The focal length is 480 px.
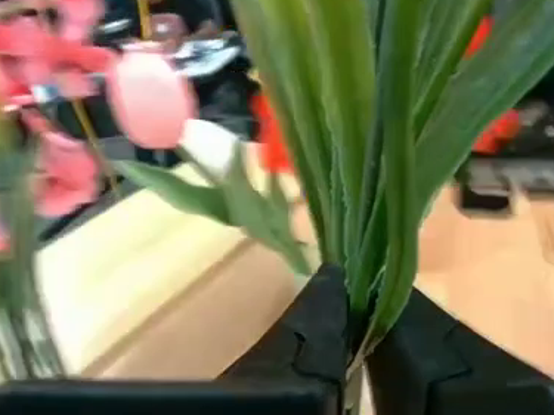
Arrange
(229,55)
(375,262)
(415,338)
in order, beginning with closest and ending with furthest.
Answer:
1. (415,338)
2. (375,262)
3. (229,55)

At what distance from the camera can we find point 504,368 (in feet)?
0.195

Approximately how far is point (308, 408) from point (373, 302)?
0.180 feet

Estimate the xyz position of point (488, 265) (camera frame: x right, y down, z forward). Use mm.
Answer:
(228, 62, 504)

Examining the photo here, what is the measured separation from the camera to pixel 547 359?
0.388 m

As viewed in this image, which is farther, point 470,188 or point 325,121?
point 470,188

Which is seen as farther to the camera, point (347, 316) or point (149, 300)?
point (149, 300)

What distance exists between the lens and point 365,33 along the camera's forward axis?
7.8 cm

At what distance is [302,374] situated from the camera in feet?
0.196

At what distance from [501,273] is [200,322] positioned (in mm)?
334

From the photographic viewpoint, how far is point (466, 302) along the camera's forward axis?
18.46 inches

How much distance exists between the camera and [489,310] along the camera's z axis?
0.451 m

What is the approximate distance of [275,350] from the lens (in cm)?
6.5

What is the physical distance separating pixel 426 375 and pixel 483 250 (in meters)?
0.514

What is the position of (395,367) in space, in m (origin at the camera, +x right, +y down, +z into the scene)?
(0.019, 0.025, 0.074)

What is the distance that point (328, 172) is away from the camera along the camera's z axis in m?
0.097

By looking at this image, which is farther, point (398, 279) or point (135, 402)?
point (398, 279)

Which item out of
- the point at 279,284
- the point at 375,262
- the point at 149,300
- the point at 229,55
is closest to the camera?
the point at 375,262

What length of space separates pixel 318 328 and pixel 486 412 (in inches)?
1.19

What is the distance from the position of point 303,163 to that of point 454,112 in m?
0.031

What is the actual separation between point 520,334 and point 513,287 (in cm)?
6.3

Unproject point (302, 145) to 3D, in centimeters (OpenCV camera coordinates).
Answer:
(0.5, -1.3, 9.9)

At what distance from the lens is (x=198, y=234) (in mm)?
426
